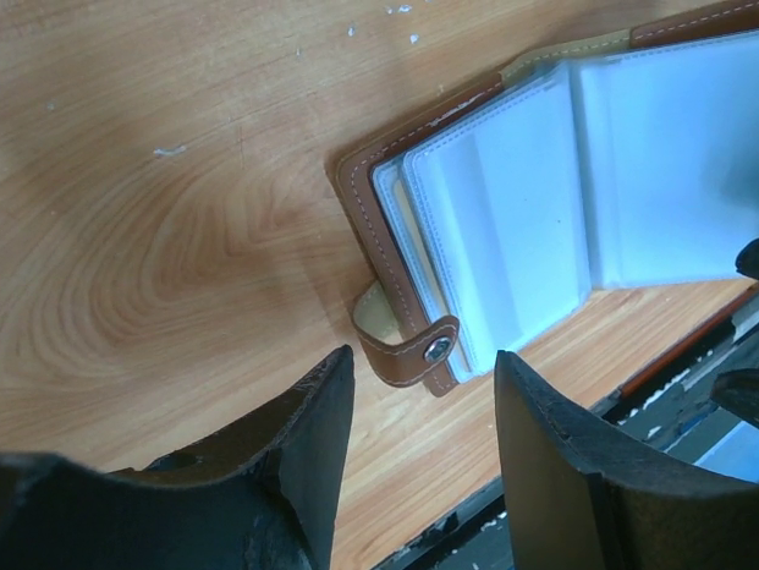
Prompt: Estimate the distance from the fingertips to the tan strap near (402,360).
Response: 0.007 metres

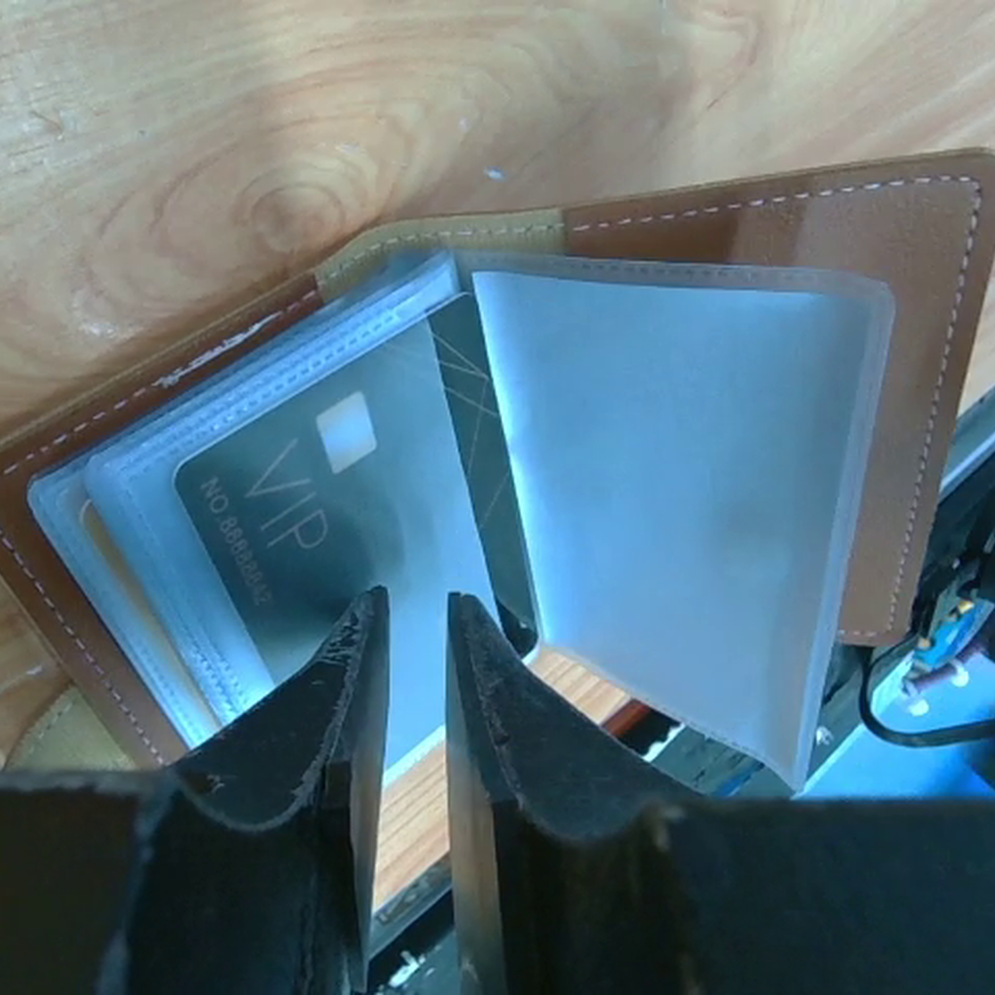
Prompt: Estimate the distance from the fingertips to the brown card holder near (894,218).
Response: 0.089 metres

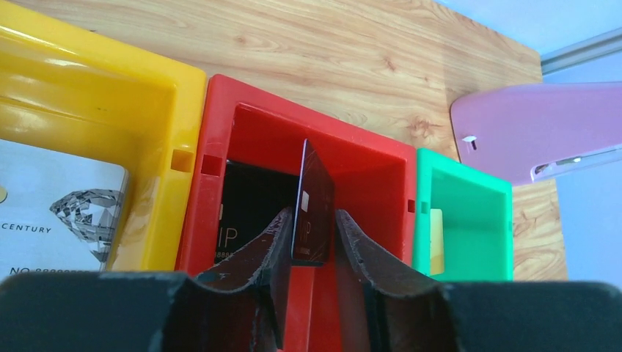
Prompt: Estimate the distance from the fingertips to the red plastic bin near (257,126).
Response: 0.048 metres

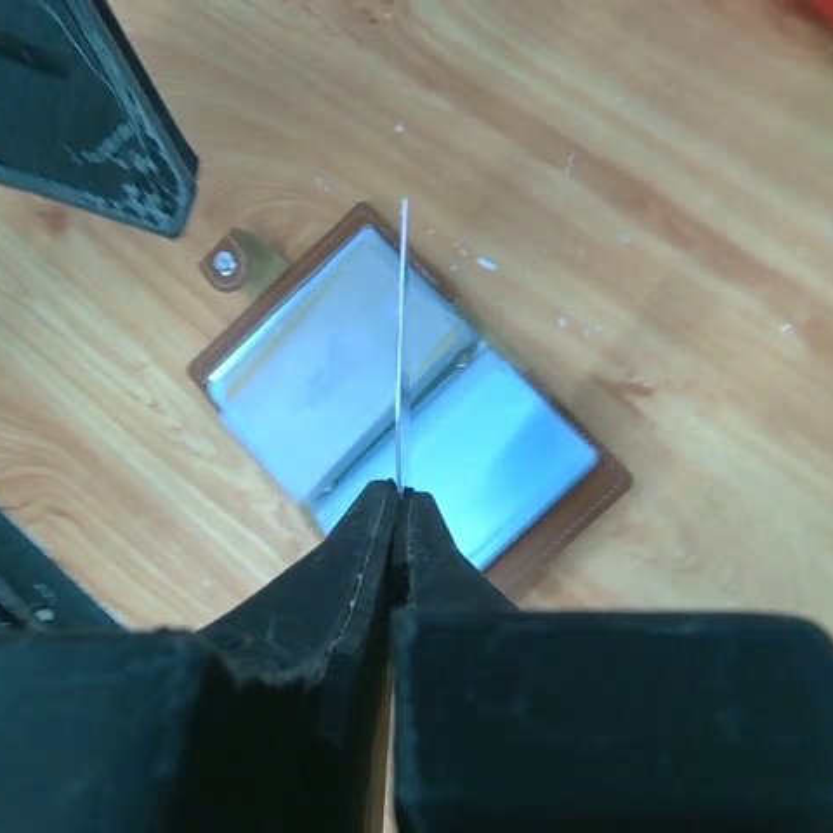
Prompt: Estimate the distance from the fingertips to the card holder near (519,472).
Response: 0.127 metres

